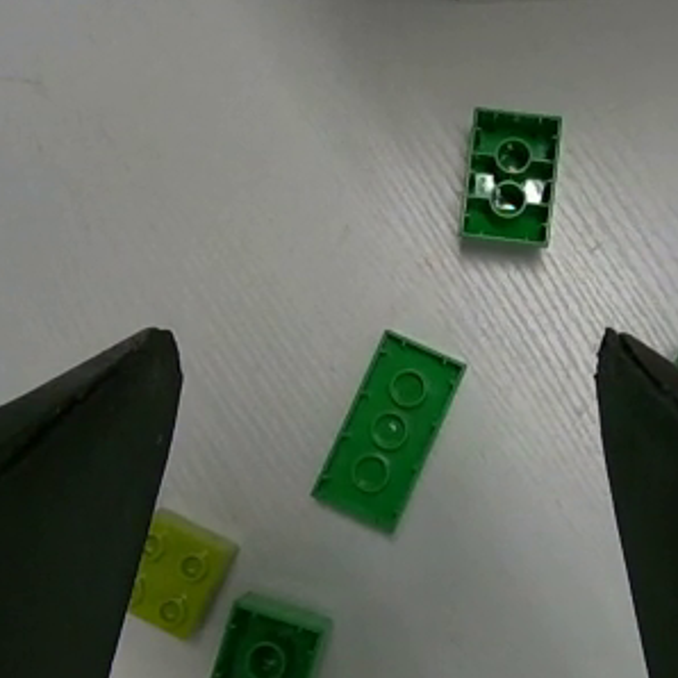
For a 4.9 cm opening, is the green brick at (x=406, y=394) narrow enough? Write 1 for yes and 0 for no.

1

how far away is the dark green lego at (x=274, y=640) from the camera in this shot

Approx. 29.1 cm.

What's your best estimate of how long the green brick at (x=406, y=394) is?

Approx. 6.4 cm.

